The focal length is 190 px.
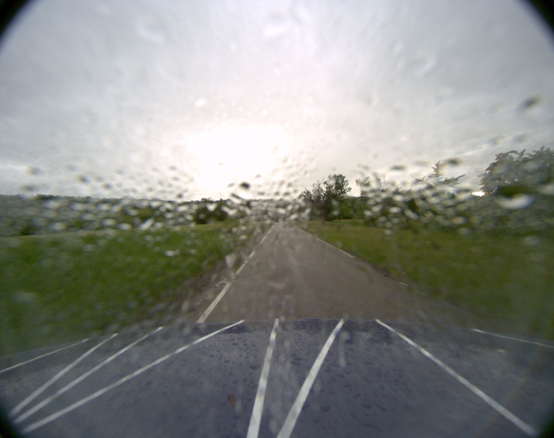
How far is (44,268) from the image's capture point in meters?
5.69

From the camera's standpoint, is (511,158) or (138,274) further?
(511,158)

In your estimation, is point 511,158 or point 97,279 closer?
point 97,279

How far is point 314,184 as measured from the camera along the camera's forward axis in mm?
36875

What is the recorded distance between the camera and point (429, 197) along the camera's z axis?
26.9 metres

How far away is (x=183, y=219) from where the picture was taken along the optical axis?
2902 inches

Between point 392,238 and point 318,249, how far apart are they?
592 centimetres

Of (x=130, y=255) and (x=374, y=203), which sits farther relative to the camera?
(x=374, y=203)

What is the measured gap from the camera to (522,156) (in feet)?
68.8

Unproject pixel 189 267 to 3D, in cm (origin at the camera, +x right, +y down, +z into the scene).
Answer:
(-268, 139, 589)

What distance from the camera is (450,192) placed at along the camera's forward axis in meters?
22.7

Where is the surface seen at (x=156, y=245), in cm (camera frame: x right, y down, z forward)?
(-652, 129, 1046)

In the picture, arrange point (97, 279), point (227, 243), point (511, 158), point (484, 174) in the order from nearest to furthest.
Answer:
point (97, 279)
point (227, 243)
point (511, 158)
point (484, 174)

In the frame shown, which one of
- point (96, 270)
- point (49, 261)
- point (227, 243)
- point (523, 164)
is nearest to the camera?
point (96, 270)

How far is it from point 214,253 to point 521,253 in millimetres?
13701

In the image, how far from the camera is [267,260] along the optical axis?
324 inches

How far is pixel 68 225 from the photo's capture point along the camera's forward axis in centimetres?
7937

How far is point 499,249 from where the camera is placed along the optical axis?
9211 mm

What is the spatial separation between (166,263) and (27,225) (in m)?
93.9

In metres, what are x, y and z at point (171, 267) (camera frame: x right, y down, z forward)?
(-3.05, 1.32, 5.54)

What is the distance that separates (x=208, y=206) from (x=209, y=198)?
2.90m

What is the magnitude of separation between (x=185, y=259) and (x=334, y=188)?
35.5 metres

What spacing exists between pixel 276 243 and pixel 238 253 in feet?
11.9
